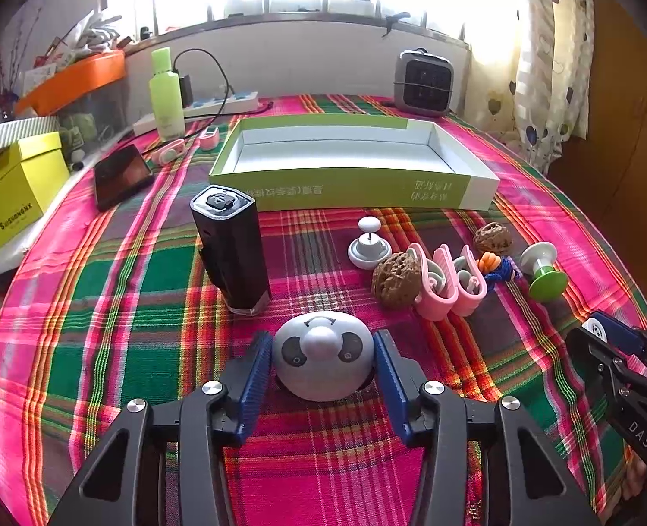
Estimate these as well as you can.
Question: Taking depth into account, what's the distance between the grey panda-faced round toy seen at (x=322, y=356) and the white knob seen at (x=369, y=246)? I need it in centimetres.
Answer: Estimated: 7.2 cm.

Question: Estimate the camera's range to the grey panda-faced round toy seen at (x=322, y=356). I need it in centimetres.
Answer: Its depth is about 10.2 cm.

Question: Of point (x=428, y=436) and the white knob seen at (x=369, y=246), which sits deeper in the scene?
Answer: The white knob seen at (x=369, y=246) is further away.

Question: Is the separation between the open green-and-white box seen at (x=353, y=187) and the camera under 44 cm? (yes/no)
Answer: yes

